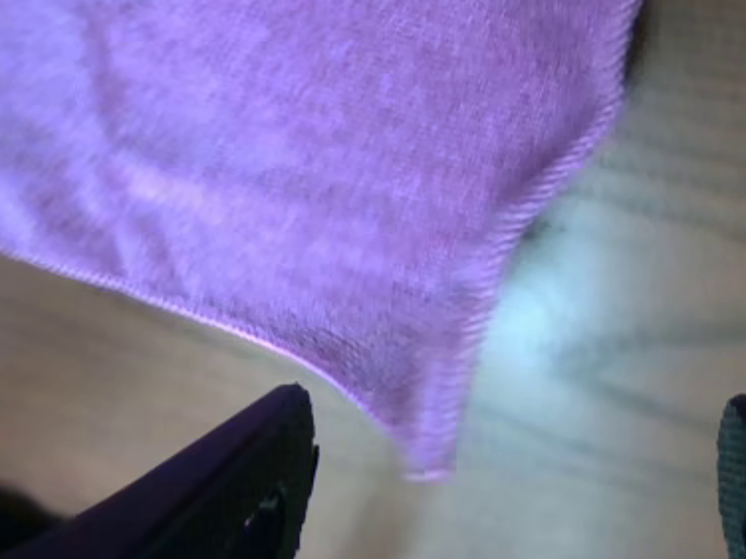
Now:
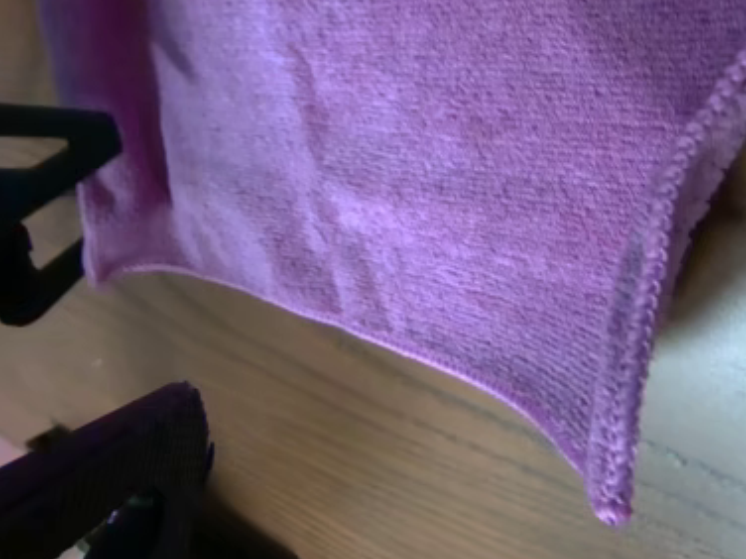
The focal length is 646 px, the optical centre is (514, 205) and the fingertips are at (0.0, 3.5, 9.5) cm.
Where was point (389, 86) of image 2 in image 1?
[211, 77]
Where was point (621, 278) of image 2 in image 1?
[438, 283]
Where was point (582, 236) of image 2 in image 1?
[397, 240]
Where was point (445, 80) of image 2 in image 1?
[278, 86]
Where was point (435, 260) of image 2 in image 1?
[245, 241]
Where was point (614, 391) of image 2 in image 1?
[447, 388]
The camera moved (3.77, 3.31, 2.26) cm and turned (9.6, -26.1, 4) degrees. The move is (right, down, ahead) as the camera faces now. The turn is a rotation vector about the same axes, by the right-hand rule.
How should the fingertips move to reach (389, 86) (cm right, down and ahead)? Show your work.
Same point in image 1: (211, 77)
Lens distortion: small
With the camera's turn undone = (211, 77) rotated by (-9.6, 26.1, -4) degrees = (524, 205)
Disparity in x = 524 - 389 = 135 px
Pixels from centre = 524 - 514 = 10 px
Depth = (focal length * move right - pixels from centre * move ahead) / disparity = (646 * 3.77 - 10 * 2.26) / 135 = (2435.42 - 22.6) / 135 = 2412.82 / 135 = 17.9 cm
Right of the camera = (x - centre x) * depth / focal length = (389 - 514) * 17.9 / 646 = -3.5 cm
Down from the camera = (y - centre y) * depth / focal length = (86 - 205) * 17.9 / 646 = -3.3 cm
Offset = (right, down, depth) - fingertips = (-3.5, -3.3, 17.9) - (0.0, 3.5, 9.5) = (-3.5, -6.8, 8.4) cm
If I closed now, would that point be between the fingertips? no
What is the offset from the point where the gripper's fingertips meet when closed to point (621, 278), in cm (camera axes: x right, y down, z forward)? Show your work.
Same point in image 1: (438, 283)
Lens distortion: small
With the camera's turn undone = (438, 283) rotated by (-9.6, 26.1, -4) degrees = (755, 400)
Disparity in x = 755 - 621 = 134 px
Pixels from centre = 755 - 514 = 241 px
Depth = (focal length * move right - pixels from centre * move ahead) / disparity = (646 * 3.77 - 241 * 2.26) / 134 = (2435.42 - 544.66) / 134 = 1890.76 / 134 = 14.1 cm
Right of the camera = (x - centre x) * depth / focal length = (621 - 514) * 14.1 / 646 = 2.3 cm
Down from the camera = (y - centre y) * depth / focal length = (278 - 205) * 14.1 / 646 = 1.6 cm
Offset = (right, down, depth) - fingertips = (2.3, 1.6, 14.1) - (0.0, 3.5, 9.5) = (2.3, -1.9, 4.6) cm
If I closed now, would that point be between the fingertips? no
